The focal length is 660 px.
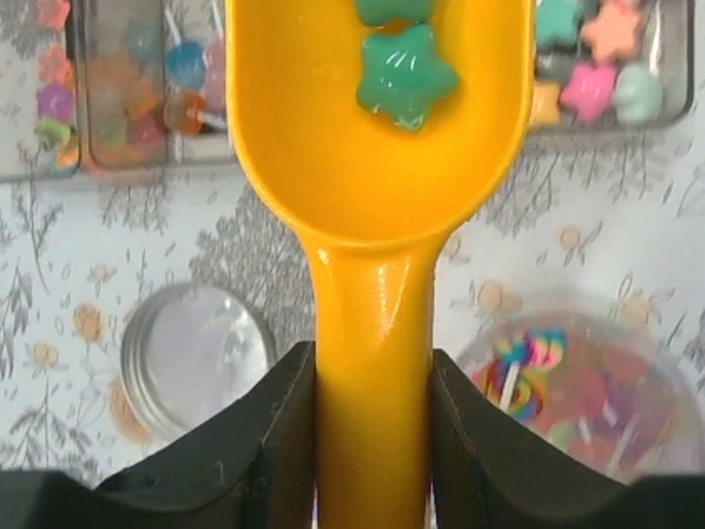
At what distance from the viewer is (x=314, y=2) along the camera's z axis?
124mm

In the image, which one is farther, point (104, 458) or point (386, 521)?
point (104, 458)

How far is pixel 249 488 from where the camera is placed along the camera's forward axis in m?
0.073

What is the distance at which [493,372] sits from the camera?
0.825 feet

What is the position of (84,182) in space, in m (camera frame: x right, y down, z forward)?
(-0.146, -0.045, 0.363)

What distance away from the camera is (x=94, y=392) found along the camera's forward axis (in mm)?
367

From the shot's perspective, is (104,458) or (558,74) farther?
(104,458)

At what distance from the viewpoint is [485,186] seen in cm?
11.8

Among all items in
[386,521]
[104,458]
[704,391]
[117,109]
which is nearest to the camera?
[386,521]

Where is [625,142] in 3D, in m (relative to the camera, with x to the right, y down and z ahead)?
(0.114, -0.051, 0.270)

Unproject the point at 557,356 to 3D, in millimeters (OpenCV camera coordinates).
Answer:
(77, 35, 244)

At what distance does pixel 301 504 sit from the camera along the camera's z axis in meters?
0.103

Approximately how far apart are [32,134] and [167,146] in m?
0.091

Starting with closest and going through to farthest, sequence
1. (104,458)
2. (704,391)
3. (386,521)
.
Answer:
(386,521)
(704,391)
(104,458)

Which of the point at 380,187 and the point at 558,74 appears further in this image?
the point at 558,74

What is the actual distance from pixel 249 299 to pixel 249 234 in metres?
0.033

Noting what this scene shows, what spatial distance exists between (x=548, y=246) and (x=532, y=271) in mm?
13

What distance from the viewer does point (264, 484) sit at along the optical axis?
0.075m

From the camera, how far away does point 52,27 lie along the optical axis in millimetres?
360

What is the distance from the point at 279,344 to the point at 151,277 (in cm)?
8.1

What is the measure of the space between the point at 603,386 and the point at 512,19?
0.563 ft

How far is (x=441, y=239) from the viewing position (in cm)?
11.8

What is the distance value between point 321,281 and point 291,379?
0.061 feet
